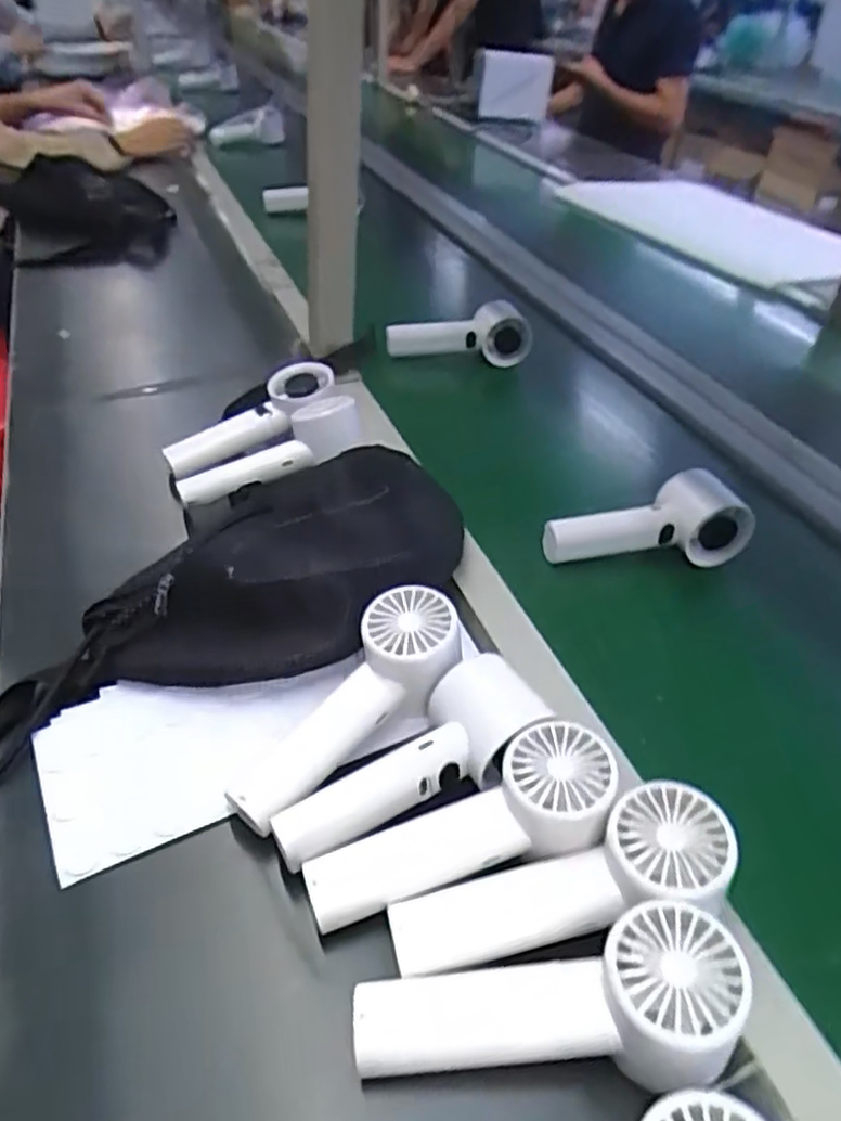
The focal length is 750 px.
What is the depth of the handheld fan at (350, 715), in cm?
41.1
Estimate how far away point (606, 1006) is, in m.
0.286
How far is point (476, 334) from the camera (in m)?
0.803
